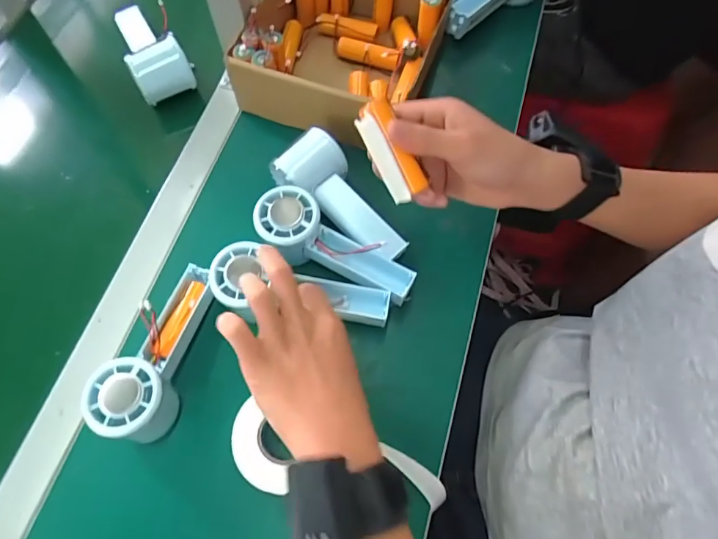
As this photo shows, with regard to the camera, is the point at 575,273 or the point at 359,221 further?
the point at 575,273

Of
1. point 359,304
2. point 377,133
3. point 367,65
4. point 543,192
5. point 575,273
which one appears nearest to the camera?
point 377,133

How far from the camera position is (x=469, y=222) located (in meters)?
0.432

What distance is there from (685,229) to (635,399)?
0.148 metres

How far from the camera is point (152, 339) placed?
365 millimetres

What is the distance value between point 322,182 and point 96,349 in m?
0.257

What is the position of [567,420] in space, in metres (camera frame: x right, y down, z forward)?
(0.173, 0.126, 0.392)

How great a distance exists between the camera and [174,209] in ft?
1.493

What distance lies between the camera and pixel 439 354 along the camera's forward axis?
446mm

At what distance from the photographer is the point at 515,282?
1243mm

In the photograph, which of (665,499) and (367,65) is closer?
(665,499)

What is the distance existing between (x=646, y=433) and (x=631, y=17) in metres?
0.615

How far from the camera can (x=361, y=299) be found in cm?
40.8

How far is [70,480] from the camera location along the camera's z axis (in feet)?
1.196

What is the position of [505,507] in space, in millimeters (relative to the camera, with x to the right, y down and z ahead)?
(127, 208, 406)

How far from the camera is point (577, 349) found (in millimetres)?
443

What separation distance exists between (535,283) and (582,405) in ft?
2.952

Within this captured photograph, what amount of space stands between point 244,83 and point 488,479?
45.6 centimetres

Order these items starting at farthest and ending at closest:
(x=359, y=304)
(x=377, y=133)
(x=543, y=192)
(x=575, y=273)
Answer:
1. (x=575, y=273)
2. (x=359, y=304)
3. (x=543, y=192)
4. (x=377, y=133)

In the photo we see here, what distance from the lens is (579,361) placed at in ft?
1.428

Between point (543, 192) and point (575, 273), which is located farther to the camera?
point (575, 273)

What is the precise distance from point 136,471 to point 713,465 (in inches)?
16.45

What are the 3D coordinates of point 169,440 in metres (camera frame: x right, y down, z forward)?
(-0.164, 0.148, 0.383)
